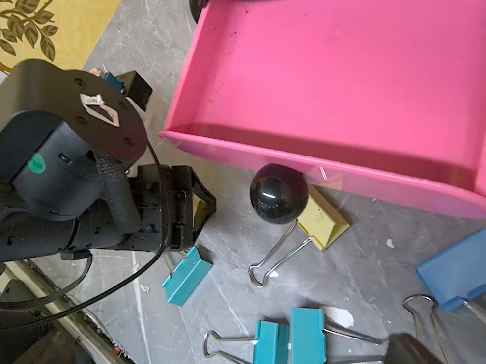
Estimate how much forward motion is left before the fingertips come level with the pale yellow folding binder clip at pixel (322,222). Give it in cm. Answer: Approximately 16.7 centimetres
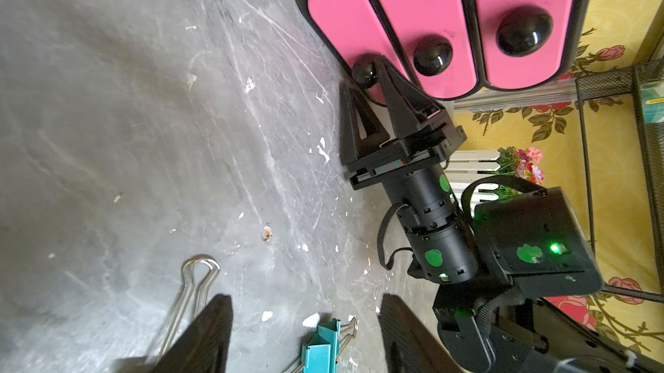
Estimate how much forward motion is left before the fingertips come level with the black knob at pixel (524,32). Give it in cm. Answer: Approximately 12.8 centimetres
